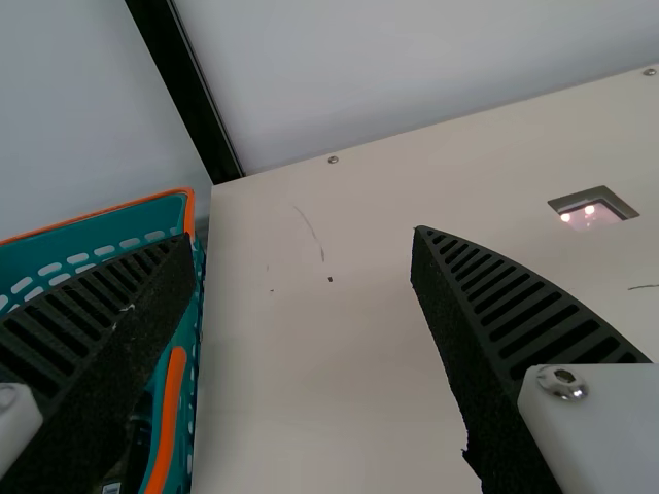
Along the viewing direction, how far away is point column 222, row 329? In cm, please.
Around 37.3cm.

Next, the distance between point column 222, row 329 and point column 542, row 232. In cm, please.
Around 31.7cm.

From where this photo was taken, how far away is point column 479, row 360? In cm, please.
Around 8.4cm.

Does the camera see point column 501, row 45 at a greater distance than point column 497, row 177? Return a boolean.
True

what is distance between point column 326, row 152 and point column 497, row 177
In cm, please.
Around 25.0cm.

How much farther from the camera is point column 326, row 152 than point column 542, row 232? In cm, please.
Around 21.3cm.

What's the camera's distance to point column 583, row 300? In cm, please.
Around 32.5cm.

